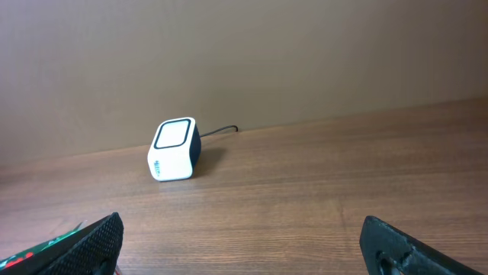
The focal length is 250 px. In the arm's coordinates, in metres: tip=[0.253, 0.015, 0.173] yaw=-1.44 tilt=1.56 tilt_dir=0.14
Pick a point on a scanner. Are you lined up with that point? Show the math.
Scanner: pixel (173, 150)
Spot straight below the gripper: below the picture
Gap right in the picture ≈ -0.165 m
Gap up in the picture ≈ 0.354 m
Picture right, in the arm's axes = (cos(yaw), sin(yaw)) = (cos(-1.44), sin(-1.44)) = (0.130, -0.991)
Picture up, in the arm's axes = (-sin(yaw), cos(yaw)) = (0.991, 0.130)
Move = gap right × picture right + gap up × picture up = -0.165 × (0.130, -0.991) + 0.354 × (0.991, 0.130) = (0.329, 0.210) m
Target = tip + move = (0.253, 0.015) + (0.329, 0.210) = (0.582, 0.225) m
Distance to move = √(0.329² + 0.210²) = 0.390 m
Lined up (within 0.02 m)? 0.390 ≥ 0.02, so no
